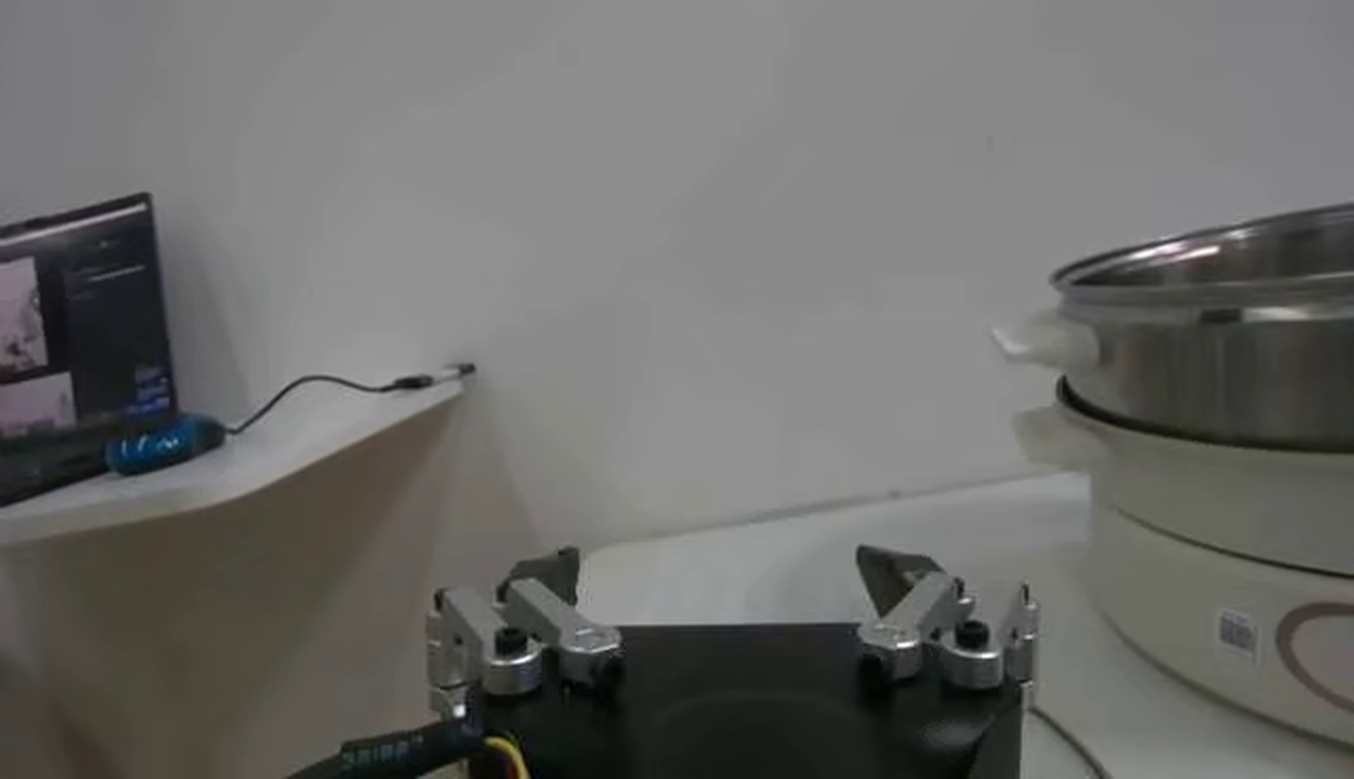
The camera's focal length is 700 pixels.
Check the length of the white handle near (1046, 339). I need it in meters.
~0.063 m
